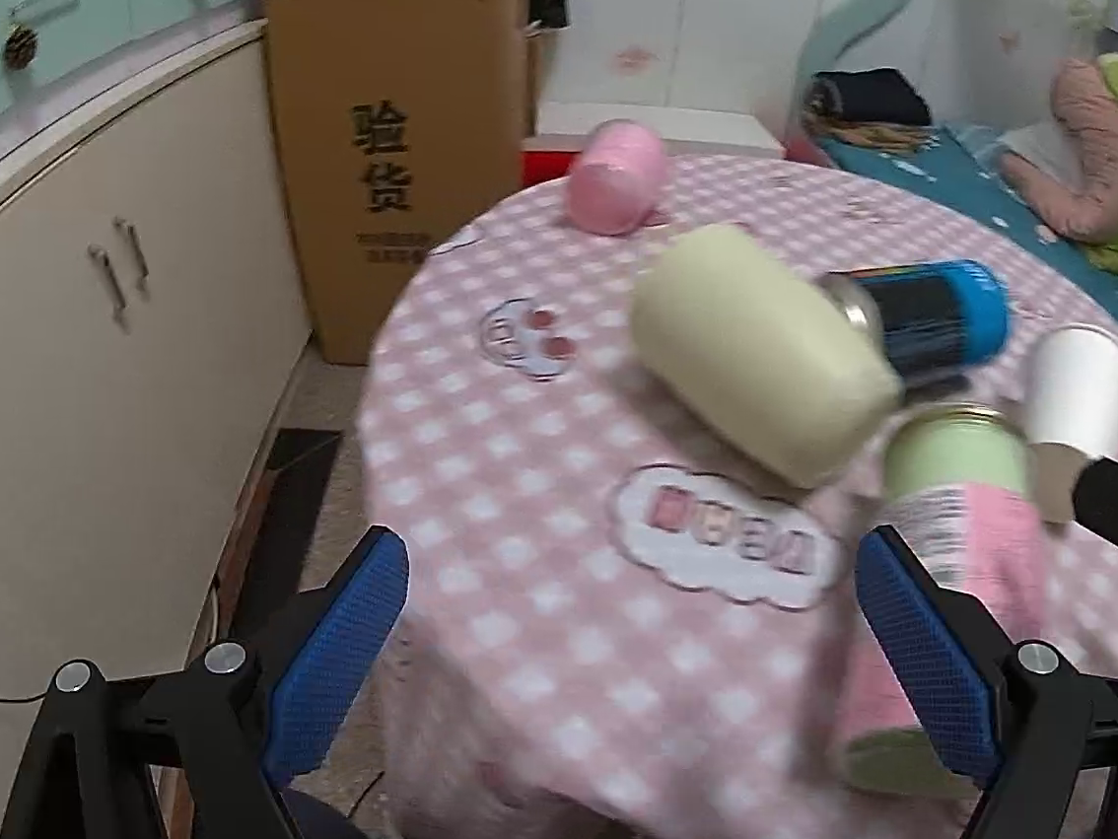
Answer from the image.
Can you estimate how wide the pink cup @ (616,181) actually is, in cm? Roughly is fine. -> Something like 6cm.
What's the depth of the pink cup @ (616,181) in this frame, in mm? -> It's roughly 378mm from the lens.
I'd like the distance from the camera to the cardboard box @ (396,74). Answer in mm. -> Estimated at 876mm.
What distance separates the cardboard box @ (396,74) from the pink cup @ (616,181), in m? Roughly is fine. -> Just about 0.73m.
